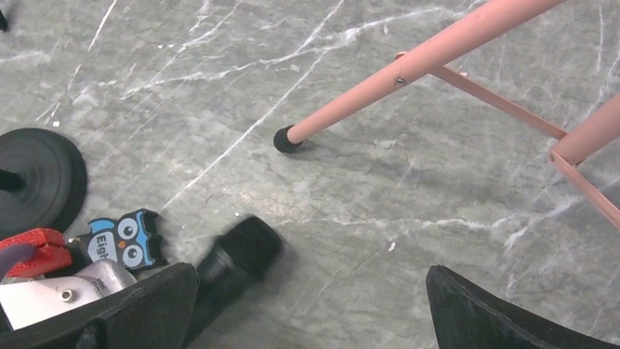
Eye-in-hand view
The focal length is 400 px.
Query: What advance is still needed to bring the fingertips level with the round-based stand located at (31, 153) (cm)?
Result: Something like 19.3 cm.
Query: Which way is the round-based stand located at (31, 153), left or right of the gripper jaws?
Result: Pretty sure it's left.
